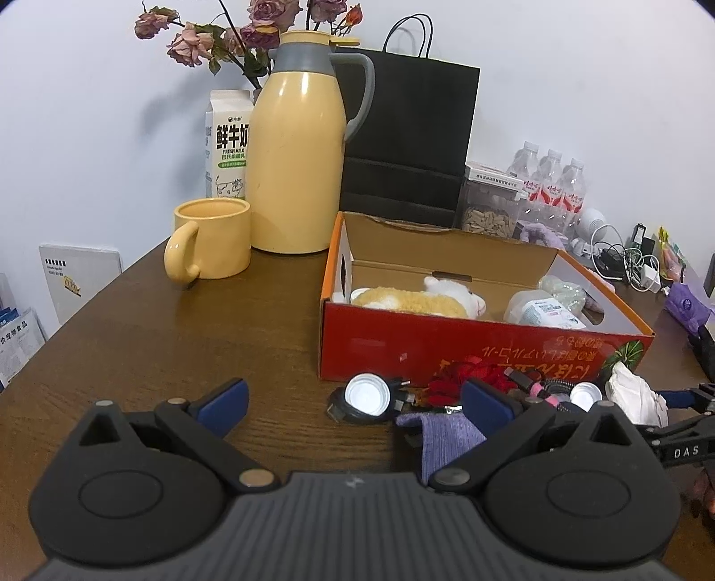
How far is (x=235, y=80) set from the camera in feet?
1.829

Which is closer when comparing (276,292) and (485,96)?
(276,292)

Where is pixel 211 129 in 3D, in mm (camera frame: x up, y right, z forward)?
(268, -228, 444)

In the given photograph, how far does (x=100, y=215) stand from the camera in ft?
2.313

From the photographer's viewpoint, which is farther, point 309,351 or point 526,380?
point 309,351

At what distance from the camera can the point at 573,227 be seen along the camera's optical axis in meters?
0.625

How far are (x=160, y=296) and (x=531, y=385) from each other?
0.370m

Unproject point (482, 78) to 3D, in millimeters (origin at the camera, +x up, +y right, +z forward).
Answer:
(448, 259, 537)

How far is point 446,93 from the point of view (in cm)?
46.8

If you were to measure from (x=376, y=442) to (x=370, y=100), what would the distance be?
0.391 m

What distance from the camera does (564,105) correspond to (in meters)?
0.538

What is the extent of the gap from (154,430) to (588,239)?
0.821m

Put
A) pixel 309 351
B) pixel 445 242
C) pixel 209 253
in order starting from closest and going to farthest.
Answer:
pixel 309 351 < pixel 209 253 < pixel 445 242

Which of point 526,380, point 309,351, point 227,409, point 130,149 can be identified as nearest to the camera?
point 227,409

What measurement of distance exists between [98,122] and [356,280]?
2.681 feet

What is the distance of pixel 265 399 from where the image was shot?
0.231m

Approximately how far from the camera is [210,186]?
499mm

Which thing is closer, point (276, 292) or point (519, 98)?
point (276, 292)

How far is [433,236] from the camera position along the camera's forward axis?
0.429 meters

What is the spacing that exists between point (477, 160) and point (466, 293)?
0.451m

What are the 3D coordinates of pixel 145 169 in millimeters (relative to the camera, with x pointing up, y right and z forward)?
(316, -514, 651)

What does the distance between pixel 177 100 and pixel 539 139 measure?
806mm

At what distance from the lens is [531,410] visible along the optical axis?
8.6 centimetres
